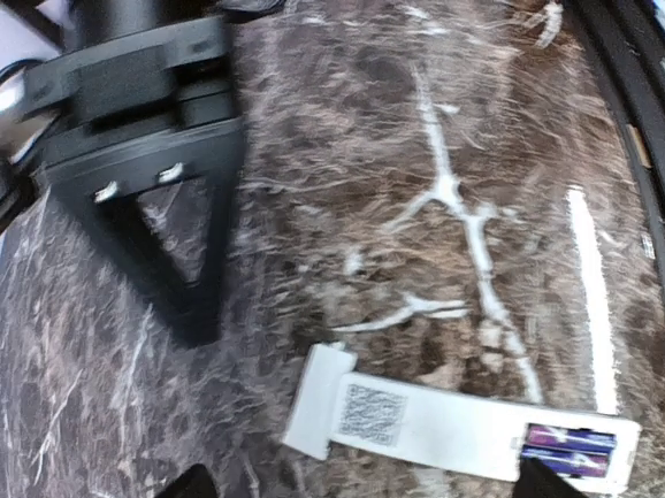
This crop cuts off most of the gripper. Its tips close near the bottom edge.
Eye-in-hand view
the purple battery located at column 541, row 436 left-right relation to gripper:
Right
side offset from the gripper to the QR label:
0.4 centimeters right
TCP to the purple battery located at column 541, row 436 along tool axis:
4.9 centimeters
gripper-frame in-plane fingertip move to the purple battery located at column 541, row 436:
7.9 centimeters right, then 4.0 centimeters down
